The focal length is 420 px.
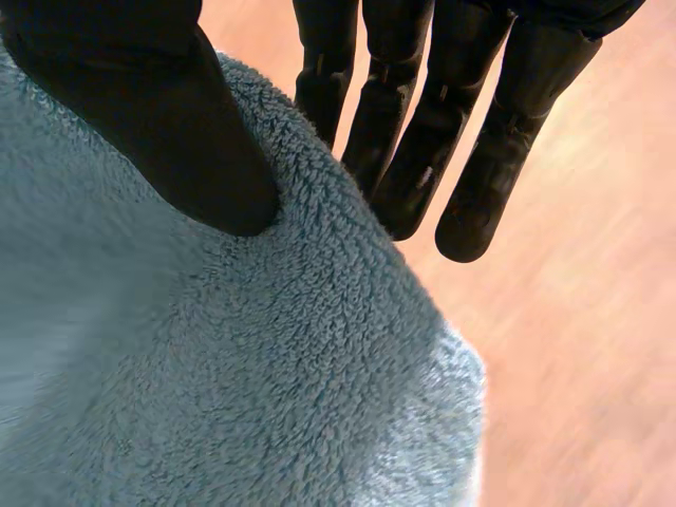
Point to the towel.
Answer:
(264, 379)

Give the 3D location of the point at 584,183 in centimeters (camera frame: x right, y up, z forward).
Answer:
(36.7, 9.8, 60.5)

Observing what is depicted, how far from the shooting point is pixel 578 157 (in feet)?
2.02

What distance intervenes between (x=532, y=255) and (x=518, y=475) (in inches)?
11.25

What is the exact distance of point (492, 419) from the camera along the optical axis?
20.28 inches

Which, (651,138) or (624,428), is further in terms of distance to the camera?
(651,138)

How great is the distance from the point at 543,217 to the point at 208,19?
715mm

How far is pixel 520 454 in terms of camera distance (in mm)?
498

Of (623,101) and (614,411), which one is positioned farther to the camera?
(623,101)

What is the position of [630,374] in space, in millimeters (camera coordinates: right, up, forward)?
(375, -158, 522)

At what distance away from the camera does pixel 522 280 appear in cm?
57.5

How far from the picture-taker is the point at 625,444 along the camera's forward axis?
496 mm

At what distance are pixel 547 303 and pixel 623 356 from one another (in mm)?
110

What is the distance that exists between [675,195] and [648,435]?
332 millimetres

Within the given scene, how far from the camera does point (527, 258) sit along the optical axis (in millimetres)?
586

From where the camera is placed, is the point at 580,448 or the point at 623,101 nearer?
the point at 580,448

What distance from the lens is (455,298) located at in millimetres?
572

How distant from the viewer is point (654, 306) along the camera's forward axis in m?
0.55
